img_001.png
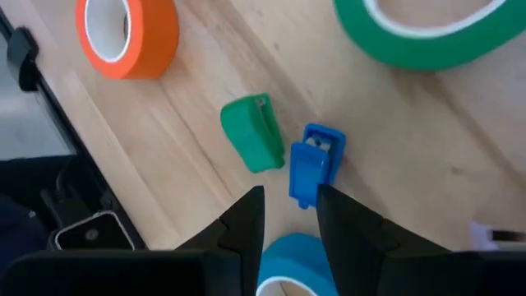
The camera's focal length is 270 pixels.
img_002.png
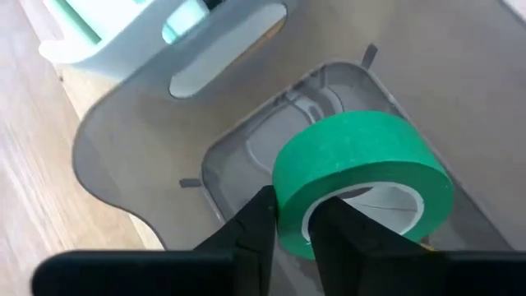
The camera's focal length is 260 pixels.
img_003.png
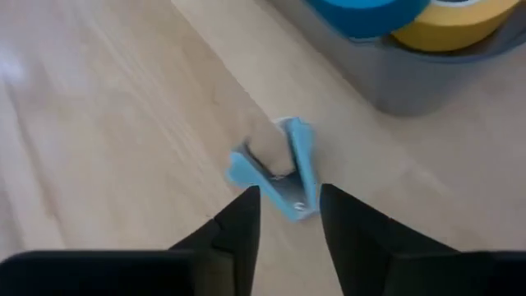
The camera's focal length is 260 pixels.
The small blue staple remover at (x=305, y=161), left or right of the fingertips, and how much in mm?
Right: 13 millimetres
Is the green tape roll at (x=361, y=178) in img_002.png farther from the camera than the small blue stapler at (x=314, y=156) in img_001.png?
No
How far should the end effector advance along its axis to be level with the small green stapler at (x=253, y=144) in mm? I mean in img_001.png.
~25 millimetres
